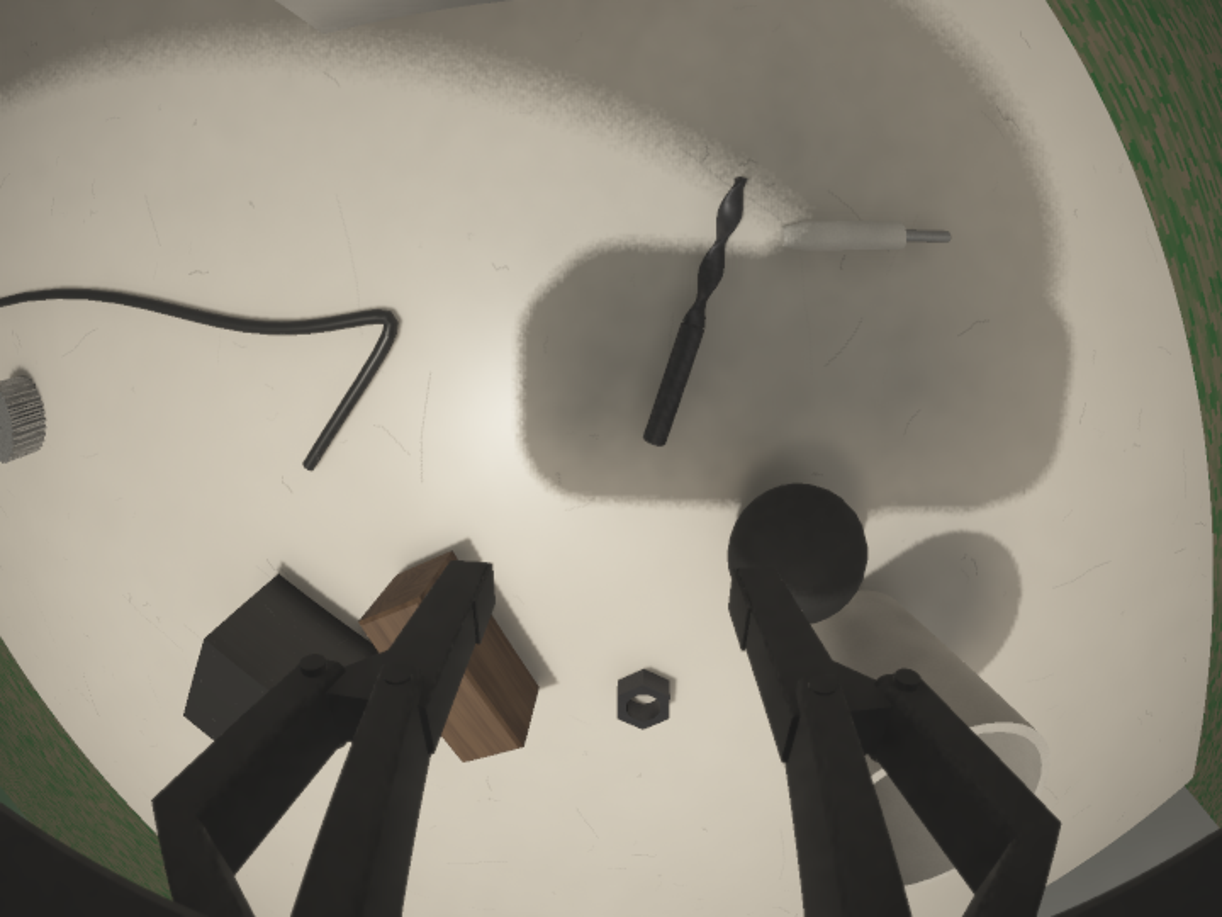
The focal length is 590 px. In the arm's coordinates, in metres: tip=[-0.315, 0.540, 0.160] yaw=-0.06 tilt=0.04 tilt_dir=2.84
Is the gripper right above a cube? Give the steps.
Cube: pixel (263, 652)
Spot straight below the gripper: (621, 494)
Offset right in the picture ≈ -0.121 m
Offset up in the picture ≈ -0.051 m
Picture right, in the arm's axes = (cos(yaw), sin(yaw)) = (cos(-0.06), sin(-0.06)) = (0.998, -0.060)
Picture up, in the arm's axes = (-sin(yaw), cos(yaw)) = (0.060, 0.998)
Move = offset right × picture right + offset up × picture up = -0.121 × (0.998, -0.060) + (-0.051) × (0.060, 0.998) = (-0.124, -0.044) m
New position = tip + move = (-0.315, 0.540) + (-0.124, -0.044) = (-0.439, 0.496) m
Length of the move = √((-0.124)² + (-0.044)²) = 0.132 m
Lined up (within 0.02 m)? 0.132 ≥ 0.02, so no
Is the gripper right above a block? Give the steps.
Block: pixel (489, 676)
Spot straight below the gripper: (621, 494)
Offset right in the picture ≈ -0.041 m
Offset up in the picture ≈ -0.057 m
Picture right, in the arm's axes = (cos(yaw), sin(yaw)) = (cos(-0.06), sin(-0.06)) = (0.998, -0.060)
Picture up, in the arm's axes = (-sin(yaw), cos(yaw)) = (0.060, 0.998)
Move = offset right × picture right + offset up × picture up = -0.041 × (0.998, -0.060) + (-0.057) × (0.060, 0.998) = (-0.044, -0.054) m
New position = tip + move = (-0.315, 0.540) + (-0.044, -0.054) = (-0.359, 0.486) m
Length of the move = √((-0.044)² + (-0.054)²) = 0.070 m
Lined up (within 0.02 m)? 0.070 ≥ 0.02, so no
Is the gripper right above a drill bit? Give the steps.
Drill bit: pixel (695, 321)
Spot straight below the gripper: (621, 494)
Offset right in the picture ≈ 0.021 m
Offset up in the picture ≈ 0.055 m
Picture right, in the arm's axes = (cos(yaw), sin(yaw)) = (cos(-0.06), sin(-0.06)) = (0.998, -0.060)
Picture up, in the arm's axes = (-sin(yaw), cos(yaw)) = (0.060, 0.998)
Move = offset right × picture right + offset up × picture up = 0.021 × (0.998, -0.060) + 0.055 × (0.060, 0.998) = (0.024, 0.054) m
New position = tip + move = (-0.315, 0.540) + (0.024, 0.054) = (-0.291, 0.594) m
Length of the move = √(0.024² + 0.054²) = 0.059 m
Lined up (within 0.02 m)? 0.059 ≥ 0.02, so no
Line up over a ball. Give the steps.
Ball: pixel (803, 545)
Spot straight below the gripper: (621, 494)
Offset right in the picture ≈ 0.050 m
Offset up in the picture ≈ 0.001 m
Picture right, in the arm's axes = (cos(yaw), sin(yaw)) = (cos(-0.06), sin(-0.06)) = (0.998, -0.060)
Picture up, in the arm's axes = (-sin(yaw), cos(yaw)) = (0.060, 0.998)
Move = offset right × picture right + offset up × picture up = 0.050 × (0.998, -0.060) + 0.001 × (0.060, 0.998) = (0.050, -0.002) m
New position = tip + move = (-0.315, 0.540) + (0.050, -0.002) = (-0.265, 0.538) m
Length of the move = √(0.050² + (-0.002)²) = 0.050 m
Lined up already (within 0.02 m)? 0.050 ≥ 0.02, so no
